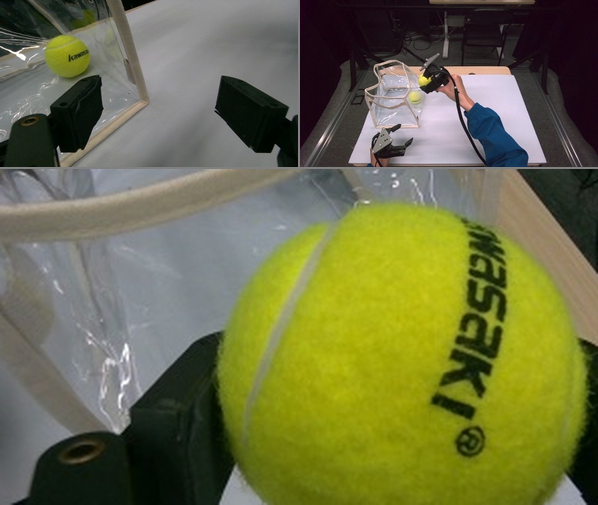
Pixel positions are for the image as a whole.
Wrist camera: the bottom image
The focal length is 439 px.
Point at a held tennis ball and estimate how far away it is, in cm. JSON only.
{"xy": [405, 382], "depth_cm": 6.0}
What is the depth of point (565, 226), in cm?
136.0
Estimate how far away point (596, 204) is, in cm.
142.3
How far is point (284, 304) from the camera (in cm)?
6.5
